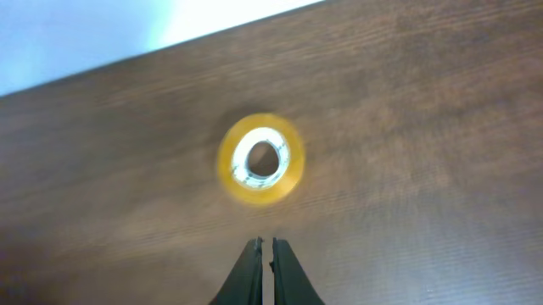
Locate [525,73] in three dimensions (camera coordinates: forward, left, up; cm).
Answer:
(17.4, -16.4, 5.0)

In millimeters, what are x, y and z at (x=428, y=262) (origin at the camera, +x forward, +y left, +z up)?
(166, -97, -68)

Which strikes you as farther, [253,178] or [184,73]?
[184,73]

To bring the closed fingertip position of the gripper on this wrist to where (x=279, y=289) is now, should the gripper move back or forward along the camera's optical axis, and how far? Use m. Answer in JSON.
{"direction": "back", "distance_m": 0.031}

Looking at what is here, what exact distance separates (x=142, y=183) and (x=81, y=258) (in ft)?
0.227

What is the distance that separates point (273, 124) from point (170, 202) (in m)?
0.091

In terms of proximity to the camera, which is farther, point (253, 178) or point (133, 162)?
point (133, 162)

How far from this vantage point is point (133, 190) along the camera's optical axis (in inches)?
7.75

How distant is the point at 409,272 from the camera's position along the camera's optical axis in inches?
6.56

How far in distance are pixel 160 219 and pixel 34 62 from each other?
165 millimetres

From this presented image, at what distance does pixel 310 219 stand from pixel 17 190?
223 mm

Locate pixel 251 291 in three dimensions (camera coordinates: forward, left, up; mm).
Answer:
(60, 4, -31)

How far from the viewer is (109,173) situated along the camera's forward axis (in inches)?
7.92

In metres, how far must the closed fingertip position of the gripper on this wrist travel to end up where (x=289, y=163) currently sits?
0.086

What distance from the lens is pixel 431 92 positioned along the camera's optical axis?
0.180m

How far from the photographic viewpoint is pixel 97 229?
0.644 feet

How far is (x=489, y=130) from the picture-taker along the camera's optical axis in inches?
6.77

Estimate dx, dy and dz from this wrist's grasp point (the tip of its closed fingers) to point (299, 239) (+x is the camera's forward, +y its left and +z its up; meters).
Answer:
(0.083, -0.020, -0.022)

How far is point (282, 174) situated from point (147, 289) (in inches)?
4.78

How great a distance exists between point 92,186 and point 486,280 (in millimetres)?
267

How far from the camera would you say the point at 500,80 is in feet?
0.575

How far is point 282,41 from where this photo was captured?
198 mm

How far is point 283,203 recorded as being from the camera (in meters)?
0.182

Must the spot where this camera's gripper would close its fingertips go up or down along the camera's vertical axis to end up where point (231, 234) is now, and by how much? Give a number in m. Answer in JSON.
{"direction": "down", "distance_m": 0.020}

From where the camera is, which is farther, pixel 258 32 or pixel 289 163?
pixel 258 32
